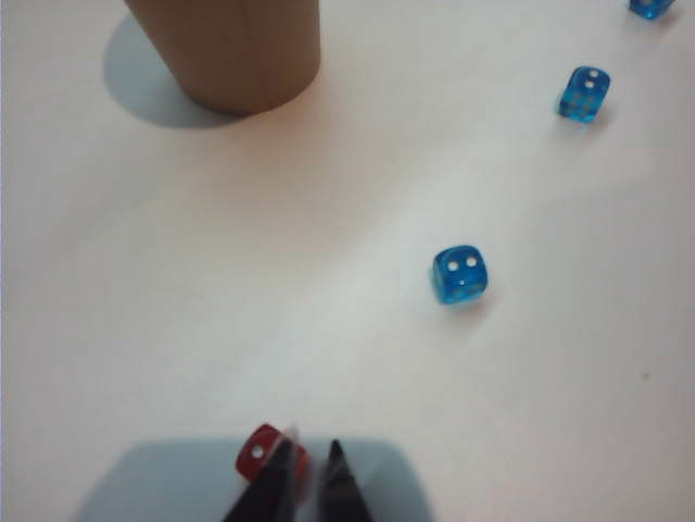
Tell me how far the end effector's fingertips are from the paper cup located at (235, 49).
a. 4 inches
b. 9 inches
a
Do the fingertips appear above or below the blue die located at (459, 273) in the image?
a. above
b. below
b
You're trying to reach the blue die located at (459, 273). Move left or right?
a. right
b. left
a
